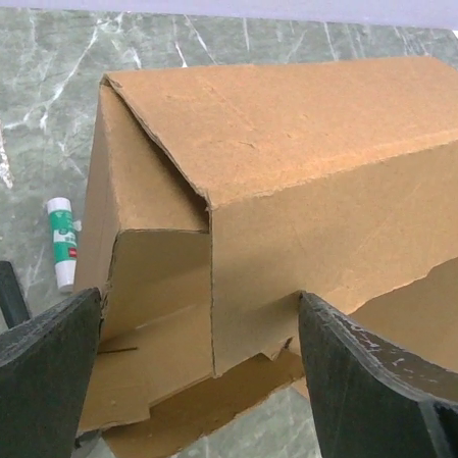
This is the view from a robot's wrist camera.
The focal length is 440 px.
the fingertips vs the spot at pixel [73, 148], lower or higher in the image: lower
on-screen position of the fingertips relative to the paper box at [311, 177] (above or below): below
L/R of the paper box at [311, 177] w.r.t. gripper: right
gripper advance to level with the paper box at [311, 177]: 0.018 meters
